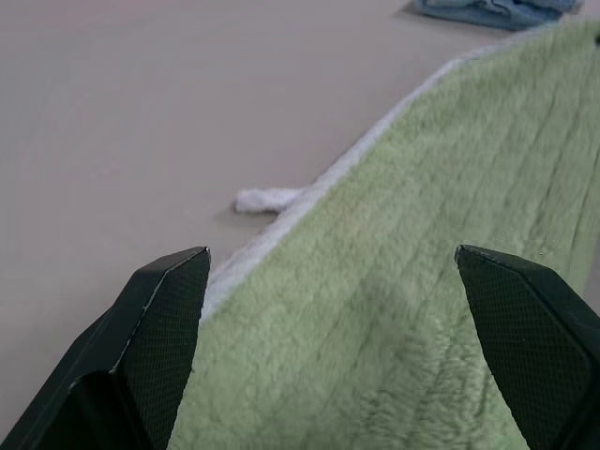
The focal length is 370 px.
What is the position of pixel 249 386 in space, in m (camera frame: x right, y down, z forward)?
(-0.014, 0.045, 0.103)

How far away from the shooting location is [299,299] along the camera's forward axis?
0.395 ft

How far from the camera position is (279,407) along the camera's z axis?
101mm

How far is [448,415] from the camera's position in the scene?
9.6 centimetres

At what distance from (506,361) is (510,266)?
0.02 metres

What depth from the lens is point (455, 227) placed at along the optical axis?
14.2 centimetres

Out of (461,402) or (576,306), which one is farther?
(461,402)

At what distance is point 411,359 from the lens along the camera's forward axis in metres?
0.11

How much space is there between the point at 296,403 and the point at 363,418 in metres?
0.02

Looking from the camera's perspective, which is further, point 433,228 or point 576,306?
point 433,228

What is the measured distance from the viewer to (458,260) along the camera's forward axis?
0.10 meters

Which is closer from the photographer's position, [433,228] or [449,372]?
[449,372]

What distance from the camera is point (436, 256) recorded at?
133 mm

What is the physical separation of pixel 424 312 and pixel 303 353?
0.04 metres

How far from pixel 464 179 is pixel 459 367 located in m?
0.09

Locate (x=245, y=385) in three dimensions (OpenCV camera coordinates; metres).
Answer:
(-0.016, 0.045, 0.103)

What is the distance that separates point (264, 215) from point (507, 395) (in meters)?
0.12

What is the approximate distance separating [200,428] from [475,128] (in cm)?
17.0

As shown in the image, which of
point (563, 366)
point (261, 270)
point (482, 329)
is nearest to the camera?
point (563, 366)

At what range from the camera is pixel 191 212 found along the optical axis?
0.18 metres

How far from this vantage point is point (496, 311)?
0.274 ft

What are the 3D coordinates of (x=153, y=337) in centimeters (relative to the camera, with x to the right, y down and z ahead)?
(-2.6, 2.0, 6.6)

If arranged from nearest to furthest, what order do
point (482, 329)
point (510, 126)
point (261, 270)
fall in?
point (482, 329), point (261, 270), point (510, 126)
